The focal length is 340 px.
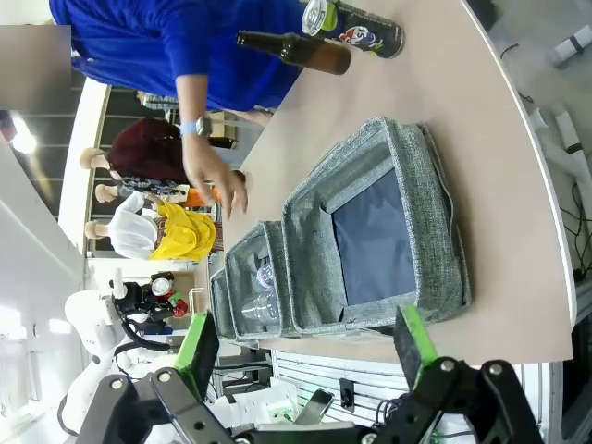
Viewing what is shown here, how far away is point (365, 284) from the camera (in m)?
0.475

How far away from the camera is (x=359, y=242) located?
0.492m

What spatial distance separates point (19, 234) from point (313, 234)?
3391mm

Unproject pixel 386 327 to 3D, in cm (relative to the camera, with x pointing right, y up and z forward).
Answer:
(10.5, -11.8, 37.5)

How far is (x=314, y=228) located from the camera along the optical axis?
580 millimetres

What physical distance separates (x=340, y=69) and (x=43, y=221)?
4131mm

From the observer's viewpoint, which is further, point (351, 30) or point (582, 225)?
point (582, 225)

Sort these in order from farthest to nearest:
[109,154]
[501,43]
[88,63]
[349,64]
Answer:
1. [109,154]
2. [501,43]
3. [88,63]
4. [349,64]

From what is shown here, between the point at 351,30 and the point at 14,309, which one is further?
the point at 14,309

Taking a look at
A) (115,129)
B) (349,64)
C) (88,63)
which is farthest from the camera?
(115,129)

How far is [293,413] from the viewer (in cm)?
98.6

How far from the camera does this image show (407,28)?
15.24 inches

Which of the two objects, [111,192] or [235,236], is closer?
[235,236]

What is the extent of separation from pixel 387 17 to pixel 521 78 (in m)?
0.931

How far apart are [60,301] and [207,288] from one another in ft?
9.567

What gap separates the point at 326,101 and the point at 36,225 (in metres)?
3.857

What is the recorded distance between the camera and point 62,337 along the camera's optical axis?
358.2 cm

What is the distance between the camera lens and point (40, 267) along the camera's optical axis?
3.060 meters

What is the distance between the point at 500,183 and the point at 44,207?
4436 millimetres

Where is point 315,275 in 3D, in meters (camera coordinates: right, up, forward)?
(0.032, -0.080, 0.563)

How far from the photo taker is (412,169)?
0.314 meters

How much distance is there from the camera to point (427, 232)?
30.1 centimetres

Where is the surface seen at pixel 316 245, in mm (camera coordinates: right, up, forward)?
(34, -31, 576)
